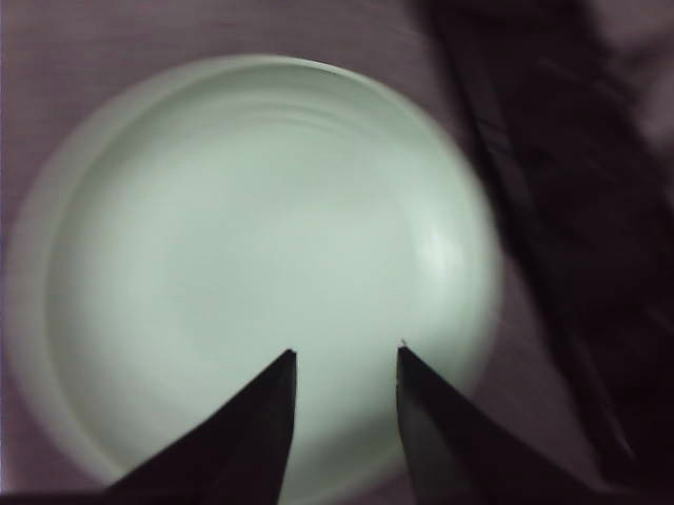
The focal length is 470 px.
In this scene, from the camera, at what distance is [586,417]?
27.4cm

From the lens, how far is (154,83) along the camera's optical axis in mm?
247

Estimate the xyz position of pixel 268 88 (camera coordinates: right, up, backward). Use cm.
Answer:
(-4.1, 8.7, -25.4)

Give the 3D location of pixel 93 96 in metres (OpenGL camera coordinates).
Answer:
(-0.126, 0.077, -0.238)

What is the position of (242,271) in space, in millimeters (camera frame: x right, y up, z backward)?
(-51, -10, -234)

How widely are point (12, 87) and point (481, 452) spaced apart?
26.3 cm

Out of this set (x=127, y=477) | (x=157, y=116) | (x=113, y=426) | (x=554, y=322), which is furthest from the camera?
(x=554, y=322)

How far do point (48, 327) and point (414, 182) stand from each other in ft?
0.617

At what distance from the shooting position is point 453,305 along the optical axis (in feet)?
0.803

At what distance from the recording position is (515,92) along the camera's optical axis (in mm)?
283

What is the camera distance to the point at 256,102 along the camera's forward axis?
0.788 feet

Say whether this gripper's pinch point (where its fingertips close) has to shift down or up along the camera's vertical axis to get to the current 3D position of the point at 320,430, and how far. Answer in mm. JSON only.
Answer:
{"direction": "down", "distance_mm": 57}

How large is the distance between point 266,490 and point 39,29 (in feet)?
0.831

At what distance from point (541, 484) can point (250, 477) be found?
0.048 m

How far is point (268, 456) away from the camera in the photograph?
0.094 m

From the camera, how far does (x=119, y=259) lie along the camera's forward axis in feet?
0.711

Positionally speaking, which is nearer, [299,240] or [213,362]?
[213,362]

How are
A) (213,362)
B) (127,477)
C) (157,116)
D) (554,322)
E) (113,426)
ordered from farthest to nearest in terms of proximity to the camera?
(554,322) > (157,116) > (213,362) > (113,426) > (127,477)

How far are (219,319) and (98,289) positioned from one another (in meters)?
0.054

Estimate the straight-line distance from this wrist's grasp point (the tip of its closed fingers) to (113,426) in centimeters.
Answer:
12.5

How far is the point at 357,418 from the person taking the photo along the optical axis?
0.772ft

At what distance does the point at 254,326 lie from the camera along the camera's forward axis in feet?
0.759

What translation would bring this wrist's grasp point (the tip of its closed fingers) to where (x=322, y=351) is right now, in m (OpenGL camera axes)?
(-0.012, -0.021, -0.115)

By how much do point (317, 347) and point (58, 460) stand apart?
0.401 ft

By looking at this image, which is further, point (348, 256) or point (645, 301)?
point (645, 301)

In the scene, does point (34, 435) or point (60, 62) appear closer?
point (34, 435)

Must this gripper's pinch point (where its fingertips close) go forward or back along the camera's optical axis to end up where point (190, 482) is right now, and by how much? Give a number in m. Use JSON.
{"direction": "back", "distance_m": 0.054}
